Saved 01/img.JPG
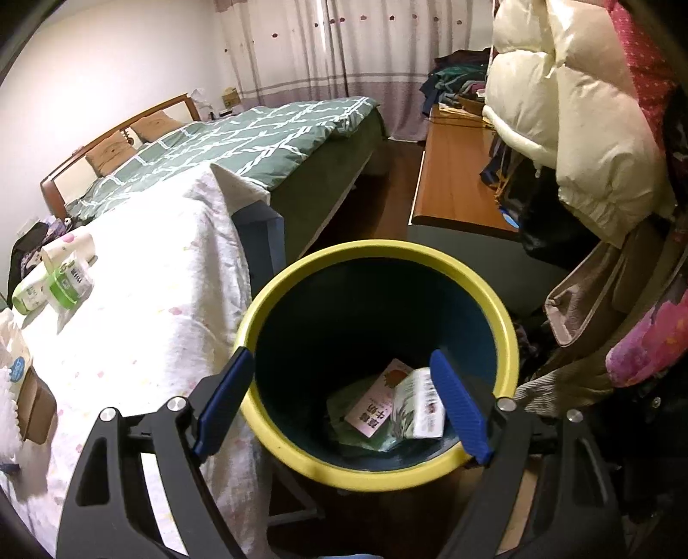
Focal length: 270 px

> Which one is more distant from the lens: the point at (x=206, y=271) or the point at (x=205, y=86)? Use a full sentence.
From the camera's viewpoint, the farther of the point at (x=206, y=271) and the point at (x=205, y=86) is the point at (x=205, y=86).
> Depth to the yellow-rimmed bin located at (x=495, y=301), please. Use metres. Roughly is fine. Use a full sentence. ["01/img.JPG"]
The z-distance from the camera to the yellow-rimmed bin located at (x=495, y=301) is 0.20 metres.
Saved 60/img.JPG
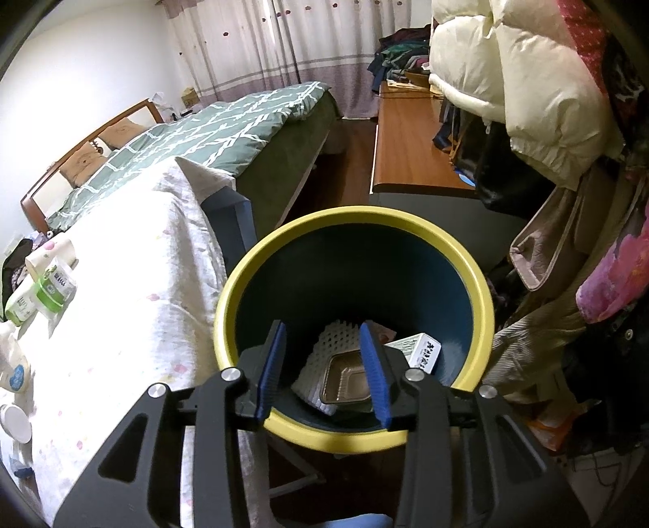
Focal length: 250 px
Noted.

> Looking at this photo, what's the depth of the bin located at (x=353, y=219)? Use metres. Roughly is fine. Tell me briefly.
The depth of the bin located at (x=353, y=219) is 0.27 metres.
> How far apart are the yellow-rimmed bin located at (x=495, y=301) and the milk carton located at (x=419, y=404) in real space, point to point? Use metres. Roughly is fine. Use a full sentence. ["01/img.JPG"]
The distance of the yellow-rimmed bin located at (x=495, y=301) from the milk carton located at (x=419, y=404) is about 0.12 metres.
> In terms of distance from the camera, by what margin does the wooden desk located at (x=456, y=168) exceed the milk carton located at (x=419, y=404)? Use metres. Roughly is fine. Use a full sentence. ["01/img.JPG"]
The wooden desk located at (x=456, y=168) sits deeper in the scene than the milk carton located at (x=419, y=404), by 0.44 metres.
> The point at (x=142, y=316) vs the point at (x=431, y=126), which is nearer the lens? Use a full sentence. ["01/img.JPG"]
From the camera's viewpoint, the closer of the point at (x=142, y=316) and the point at (x=431, y=126) is the point at (x=142, y=316).
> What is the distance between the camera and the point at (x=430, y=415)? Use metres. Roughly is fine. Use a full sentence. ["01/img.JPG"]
From the lens, the point at (x=430, y=415) is about 0.22 metres away.
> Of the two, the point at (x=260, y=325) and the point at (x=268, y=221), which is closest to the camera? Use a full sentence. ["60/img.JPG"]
Depth-wise, of the point at (x=260, y=325) and the point at (x=268, y=221), the nearer is the point at (x=260, y=325).
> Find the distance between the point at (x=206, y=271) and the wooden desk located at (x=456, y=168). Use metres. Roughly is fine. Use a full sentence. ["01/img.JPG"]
A straight line from the point at (x=206, y=271) to the wooden desk located at (x=456, y=168) would be 0.73 metres long.
